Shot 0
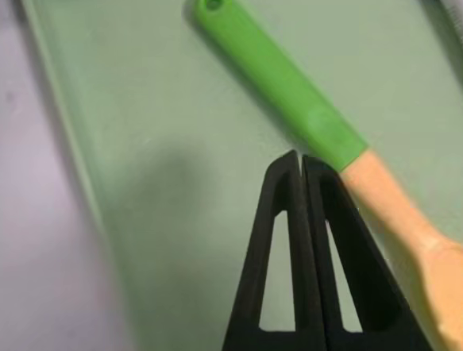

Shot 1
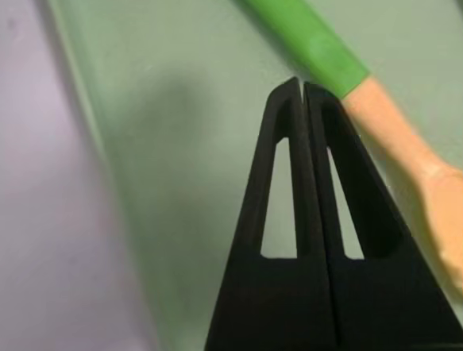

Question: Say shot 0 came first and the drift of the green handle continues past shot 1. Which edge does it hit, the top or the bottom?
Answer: the top

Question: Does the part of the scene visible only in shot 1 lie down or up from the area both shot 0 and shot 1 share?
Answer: down

